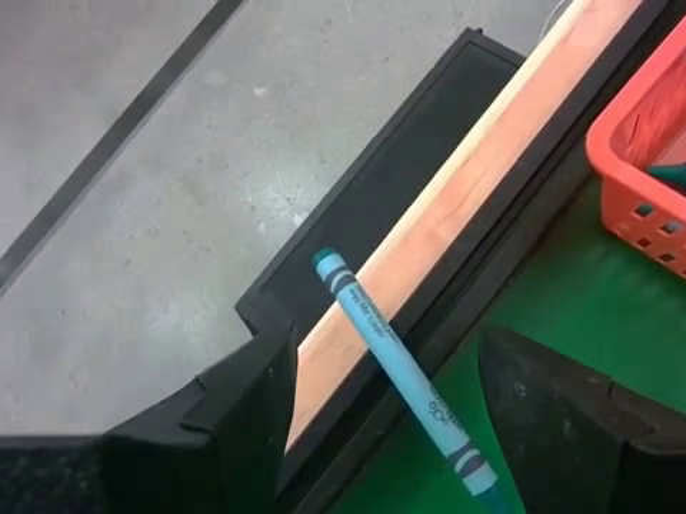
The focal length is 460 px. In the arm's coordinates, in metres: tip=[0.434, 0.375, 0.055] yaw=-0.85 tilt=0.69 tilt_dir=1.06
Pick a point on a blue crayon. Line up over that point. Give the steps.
Blue crayon: pixel (400, 377)
Going straight down, the gripper lands at: (405, 352)
Offset right in the picture ≈ -0.002 m
Offset up in the picture ≈ -0.008 m
Picture right, in the arm's axes = (cos(yaw), sin(yaw)) = (cos(-0.85), sin(-0.85)) = (0.660, -0.751)
Picture up, in the arm's axes = (-sin(yaw), cos(yaw)) = (0.751, 0.660)
Move = offset right · picture right + offset up · picture up = -0.002 · (0.660, -0.751) + (-0.008) · (0.751, 0.660) = (-0.007, -0.004) m
Target = tip + move = (0.434, 0.375) + (-0.007, -0.004) = (0.427, 0.371) m
Length of the move = √((-0.007)² + (-0.004)²) = 0.008 m
Already lined up (within 0.02 m)? 0.008 < 0.02, so yes
